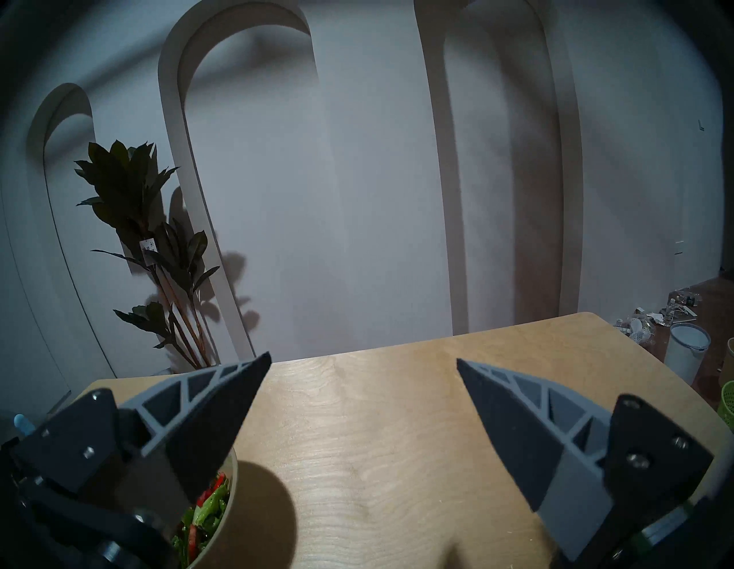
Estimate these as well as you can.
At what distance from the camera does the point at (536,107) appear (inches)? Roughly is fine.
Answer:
54 in
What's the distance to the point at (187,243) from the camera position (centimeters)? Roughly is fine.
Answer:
138 cm
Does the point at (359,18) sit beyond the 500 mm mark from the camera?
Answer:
yes
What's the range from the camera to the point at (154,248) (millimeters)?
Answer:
1268 mm
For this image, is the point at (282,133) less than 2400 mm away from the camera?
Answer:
yes
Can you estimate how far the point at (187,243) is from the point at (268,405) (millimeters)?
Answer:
1268 mm
